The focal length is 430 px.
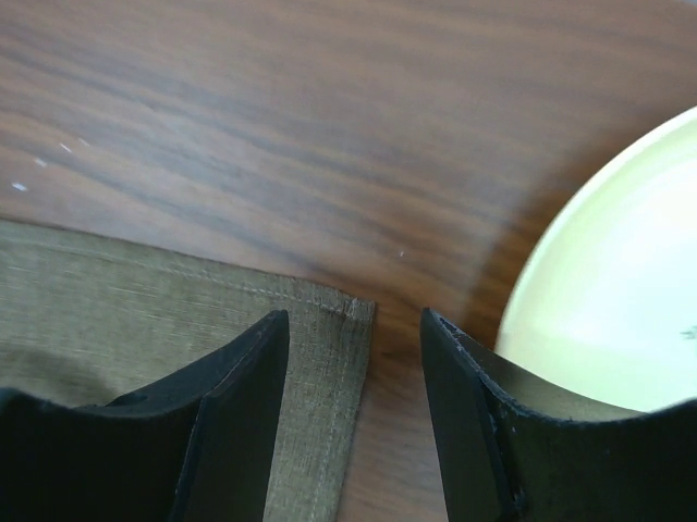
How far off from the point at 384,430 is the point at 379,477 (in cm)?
2.1

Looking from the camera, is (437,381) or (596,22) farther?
(596,22)

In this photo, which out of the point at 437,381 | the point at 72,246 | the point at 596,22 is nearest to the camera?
the point at 437,381

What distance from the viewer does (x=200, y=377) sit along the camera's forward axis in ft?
0.286

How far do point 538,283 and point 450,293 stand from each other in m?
0.034

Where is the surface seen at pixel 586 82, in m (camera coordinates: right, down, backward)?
(0.081, -0.066, -0.151)

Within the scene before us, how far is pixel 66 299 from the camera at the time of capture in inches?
7.07

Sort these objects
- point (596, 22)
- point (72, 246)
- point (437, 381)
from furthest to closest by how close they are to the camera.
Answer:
point (72, 246)
point (596, 22)
point (437, 381)

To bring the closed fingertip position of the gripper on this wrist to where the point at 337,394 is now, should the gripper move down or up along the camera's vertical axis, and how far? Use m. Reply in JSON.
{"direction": "down", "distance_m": 0.033}

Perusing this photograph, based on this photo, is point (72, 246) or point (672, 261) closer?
point (672, 261)

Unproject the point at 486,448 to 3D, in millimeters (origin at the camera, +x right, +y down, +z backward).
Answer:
(23, 32, -75)

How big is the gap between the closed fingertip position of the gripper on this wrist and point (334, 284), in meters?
0.023

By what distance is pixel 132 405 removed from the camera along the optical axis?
69 millimetres

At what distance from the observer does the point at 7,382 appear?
0.187 meters

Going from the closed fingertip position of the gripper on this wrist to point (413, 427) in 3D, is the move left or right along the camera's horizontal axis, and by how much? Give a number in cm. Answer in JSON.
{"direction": "right", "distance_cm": 2.4}

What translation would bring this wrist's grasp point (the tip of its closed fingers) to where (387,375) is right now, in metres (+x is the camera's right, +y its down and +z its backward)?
(0.013, 0.025, -0.021)

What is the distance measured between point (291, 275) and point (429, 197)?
61mm

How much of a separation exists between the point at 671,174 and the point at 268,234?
0.143m

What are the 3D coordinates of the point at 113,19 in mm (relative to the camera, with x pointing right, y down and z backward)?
(-94, -96, -164)

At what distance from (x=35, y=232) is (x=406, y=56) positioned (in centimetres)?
16.6

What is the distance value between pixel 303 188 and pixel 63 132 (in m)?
0.101

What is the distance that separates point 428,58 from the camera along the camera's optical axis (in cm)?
15.5

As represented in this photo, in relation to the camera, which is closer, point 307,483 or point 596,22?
point 596,22

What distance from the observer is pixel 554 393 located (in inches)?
3.05

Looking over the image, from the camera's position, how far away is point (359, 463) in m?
0.176

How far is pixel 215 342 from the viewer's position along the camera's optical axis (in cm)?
17.5

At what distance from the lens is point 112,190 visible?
172 mm
